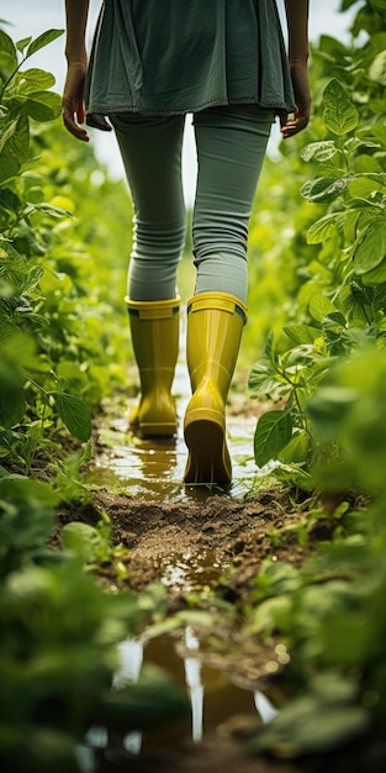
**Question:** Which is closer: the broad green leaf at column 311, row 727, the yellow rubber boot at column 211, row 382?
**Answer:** broad green leaf

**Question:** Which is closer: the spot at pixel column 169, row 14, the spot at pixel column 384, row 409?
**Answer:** spot at pixel column 384, row 409

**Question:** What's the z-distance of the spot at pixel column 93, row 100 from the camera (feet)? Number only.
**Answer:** 8.8

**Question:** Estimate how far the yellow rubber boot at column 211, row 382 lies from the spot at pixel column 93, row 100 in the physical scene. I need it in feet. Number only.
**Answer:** 1.9

